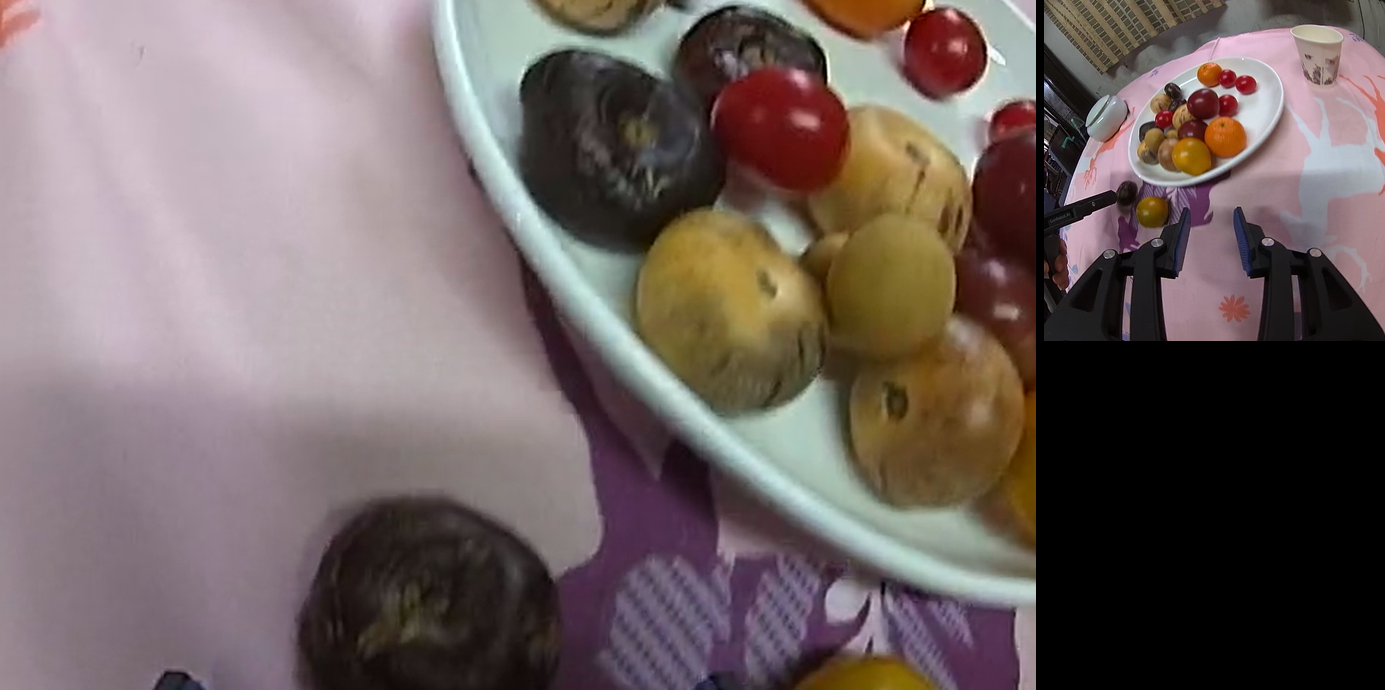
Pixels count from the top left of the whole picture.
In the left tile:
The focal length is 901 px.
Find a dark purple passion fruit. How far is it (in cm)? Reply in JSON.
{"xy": [432, 638], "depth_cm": 14.0}
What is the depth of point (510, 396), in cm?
17.9
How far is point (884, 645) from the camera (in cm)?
18.1
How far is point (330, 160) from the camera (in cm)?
19.0
